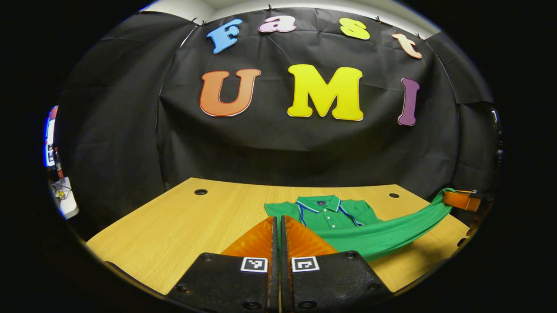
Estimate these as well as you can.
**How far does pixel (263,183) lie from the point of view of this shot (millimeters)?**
610 mm

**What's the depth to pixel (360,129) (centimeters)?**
53.7 cm

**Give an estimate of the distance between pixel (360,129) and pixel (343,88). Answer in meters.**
0.226 m

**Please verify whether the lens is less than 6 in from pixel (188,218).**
no

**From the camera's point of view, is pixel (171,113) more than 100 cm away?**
no

